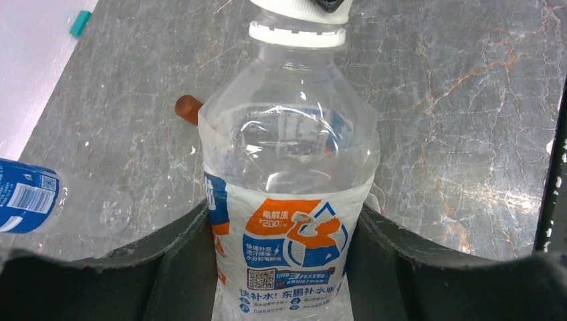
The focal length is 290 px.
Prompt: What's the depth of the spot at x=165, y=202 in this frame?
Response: 0.354 meters

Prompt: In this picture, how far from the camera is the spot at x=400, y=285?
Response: 0.069 meters

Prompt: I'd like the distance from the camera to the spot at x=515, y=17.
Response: 0.272 meters

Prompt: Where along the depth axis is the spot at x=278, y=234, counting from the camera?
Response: 0.095 meters

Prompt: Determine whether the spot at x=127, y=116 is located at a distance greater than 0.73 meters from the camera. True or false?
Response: False

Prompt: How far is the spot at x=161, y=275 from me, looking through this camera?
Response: 0.065 meters

